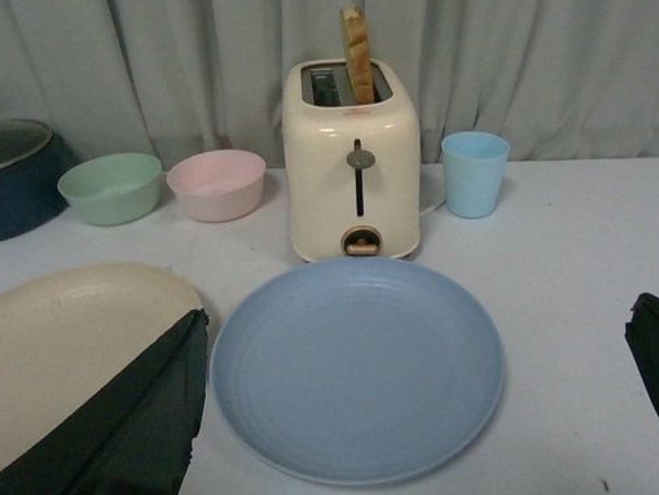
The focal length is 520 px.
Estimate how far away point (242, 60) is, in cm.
61.7
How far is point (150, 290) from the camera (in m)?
0.488
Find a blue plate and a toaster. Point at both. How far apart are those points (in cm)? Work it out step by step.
Blue plate: at (359, 368), depth ≈ 41.2 cm
Toaster: at (352, 154), depth ≈ 44.1 cm
Offset in the image plane ≈ 17.3 cm
Depth offset = 44.1 - 41.2 = 2.9 cm
Total distance = √(offset in the image plane² + depth offset²) = √(17.3² + 2.9²) = 17.5 cm
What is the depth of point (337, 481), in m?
0.321
